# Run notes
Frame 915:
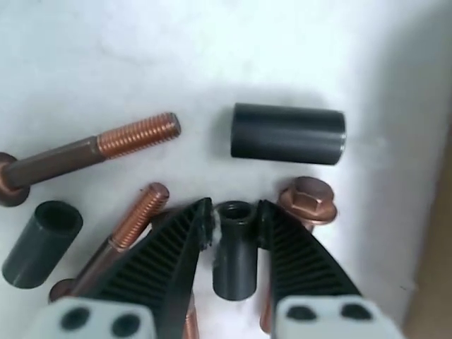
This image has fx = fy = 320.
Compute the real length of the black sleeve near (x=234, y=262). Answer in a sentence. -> The object referred to as the black sleeve near (x=234, y=262) is roughly 42mm long.
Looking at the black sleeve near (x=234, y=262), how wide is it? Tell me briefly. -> The black sleeve near (x=234, y=262) is approximately 17mm in width.
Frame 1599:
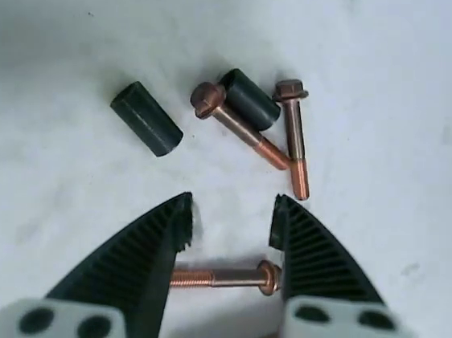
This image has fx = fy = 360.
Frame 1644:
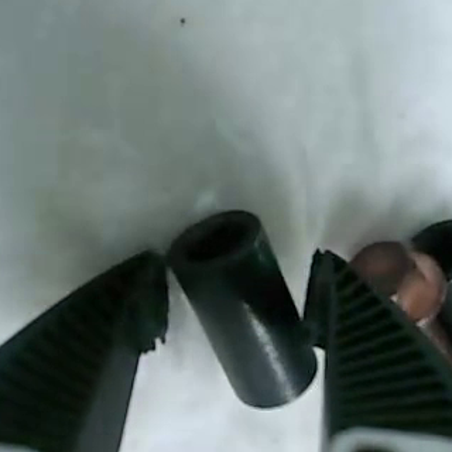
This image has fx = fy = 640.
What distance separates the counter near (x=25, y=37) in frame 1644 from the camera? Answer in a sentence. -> The camera's distance to the counter near (x=25, y=37) in frame 1644 comes out to 106mm.
